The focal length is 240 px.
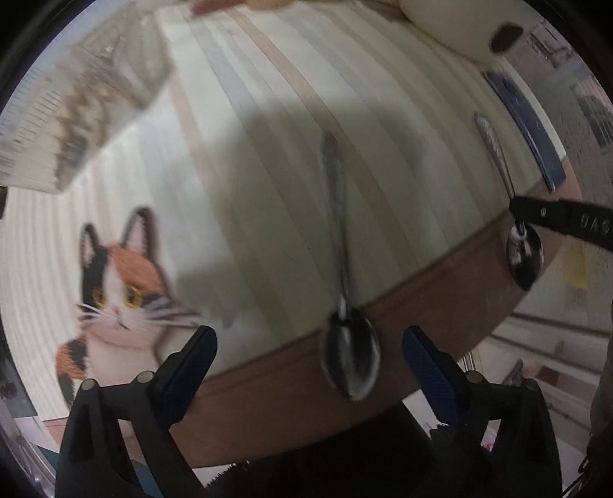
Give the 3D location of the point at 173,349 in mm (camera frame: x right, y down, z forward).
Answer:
(-87, 59, 126)

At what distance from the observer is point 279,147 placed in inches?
5.07

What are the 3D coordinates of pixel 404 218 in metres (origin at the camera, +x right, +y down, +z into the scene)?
(0.058, -0.025, 0.131)

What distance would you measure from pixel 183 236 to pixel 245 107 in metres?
0.093

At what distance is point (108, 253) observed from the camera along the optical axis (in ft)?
0.409

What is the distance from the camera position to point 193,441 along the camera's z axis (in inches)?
4.95

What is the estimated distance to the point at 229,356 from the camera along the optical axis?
128 mm

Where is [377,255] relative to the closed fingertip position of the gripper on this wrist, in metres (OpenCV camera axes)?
(0.041, -0.037, 0.000)

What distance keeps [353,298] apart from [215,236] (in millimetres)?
87

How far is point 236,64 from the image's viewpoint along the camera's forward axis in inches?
5.03

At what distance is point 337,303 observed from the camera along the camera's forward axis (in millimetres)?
130

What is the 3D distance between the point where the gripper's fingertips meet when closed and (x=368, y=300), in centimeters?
3.7

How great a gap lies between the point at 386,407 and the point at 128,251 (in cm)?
20.6

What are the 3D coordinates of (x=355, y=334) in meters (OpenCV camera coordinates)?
(0.026, 0.041, 0.122)

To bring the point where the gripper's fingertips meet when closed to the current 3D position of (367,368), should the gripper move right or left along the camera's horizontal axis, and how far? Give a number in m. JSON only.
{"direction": "right", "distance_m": 0.035}

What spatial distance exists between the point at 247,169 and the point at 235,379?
0.128 metres

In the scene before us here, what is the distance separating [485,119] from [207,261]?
0.826ft

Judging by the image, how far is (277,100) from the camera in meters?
0.129

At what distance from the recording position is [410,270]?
13.2 centimetres

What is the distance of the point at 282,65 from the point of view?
0.423 ft

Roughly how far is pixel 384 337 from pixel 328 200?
8.7 centimetres

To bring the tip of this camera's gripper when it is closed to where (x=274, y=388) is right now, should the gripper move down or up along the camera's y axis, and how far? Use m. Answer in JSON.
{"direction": "down", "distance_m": 0.045}
